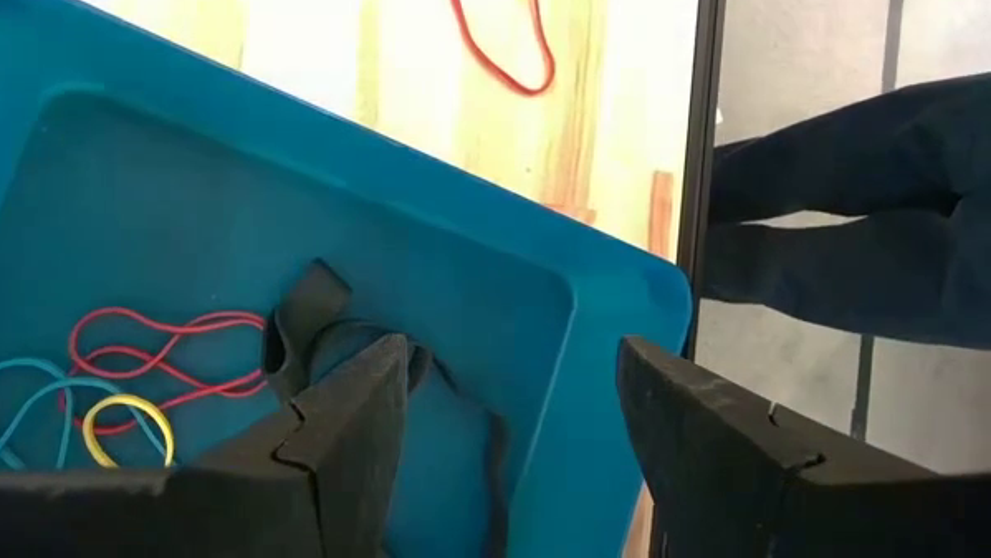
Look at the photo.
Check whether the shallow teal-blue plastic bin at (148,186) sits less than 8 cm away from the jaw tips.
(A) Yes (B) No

B

